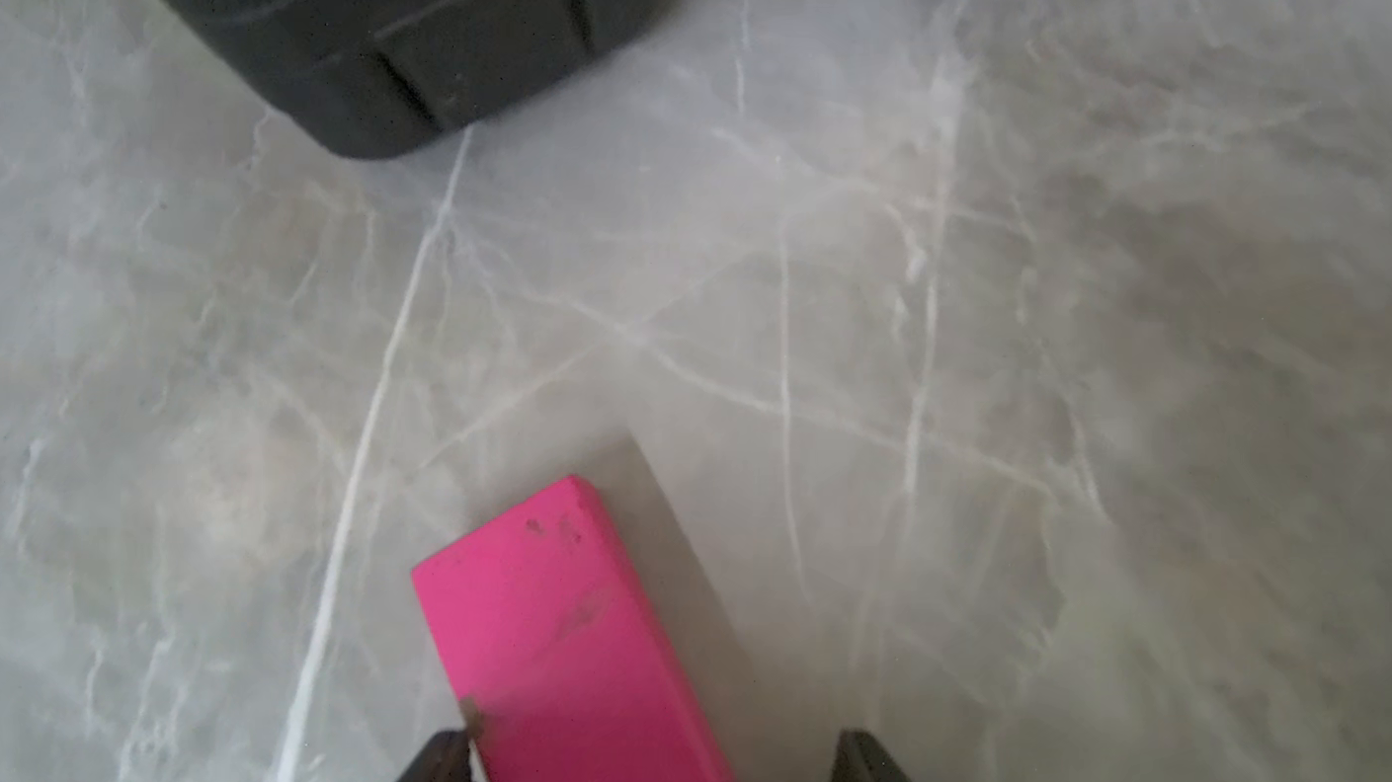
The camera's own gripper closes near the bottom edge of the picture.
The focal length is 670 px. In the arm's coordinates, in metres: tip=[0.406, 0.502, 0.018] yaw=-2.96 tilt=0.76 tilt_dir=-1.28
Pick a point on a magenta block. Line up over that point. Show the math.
Magenta block: pixel (597, 725)
Going straight down, the gripper lands at: (655, 771)
Gap right in the picture ≈ -0.007 m
Gap up in the picture ≈ 0.006 m
Picture right, in the arm's axes = (cos(yaw), sin(yaw)) = (cos(-2.96), sin(-2.96)) = (-0.984, -0.181)
Picture up, in the arm's axes = (-sin(yaw), cos(yaw)) = (0.181, -0.984)
Move = gap right × picture right + gap up × picture up = -0.007 × (-0.984, -0.181) + 0.006 × (0.181, -0.984) = (0.008, -0.005) m
Goal = tip + move = (0.406, 0.502) + (0.008, -0.005) = (0.414, 0.497) m
Length of the move = √(0.008² + (-0.005)²) = 0.009 m
Lined up already (within 0.02 m)? 0.009 < 0.02, so yes
